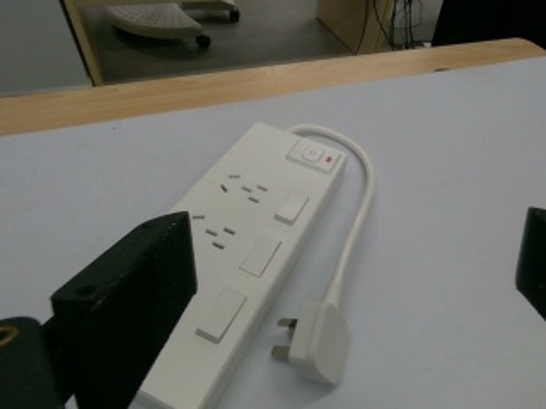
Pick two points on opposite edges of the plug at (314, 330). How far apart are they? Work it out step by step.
True size ~ 3.8 cm
Endpoints: (303, 376), (322, 303)
Size in pixels = sqrt((322 - 303)**2 + (376 - 303)**2) = 75 px
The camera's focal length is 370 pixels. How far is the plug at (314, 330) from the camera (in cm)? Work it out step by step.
Distance = focal length * true size / size in pixels = 370 * 3.8 / 75 = 18.7 cm
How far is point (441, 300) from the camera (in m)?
0.252
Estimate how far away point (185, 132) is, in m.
0.336
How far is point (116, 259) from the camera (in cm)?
7.2
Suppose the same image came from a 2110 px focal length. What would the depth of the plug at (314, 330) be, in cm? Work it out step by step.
Distance = focal length * true size / size in pixels = 2110 * 3.8 / 75 = 106.9 cm
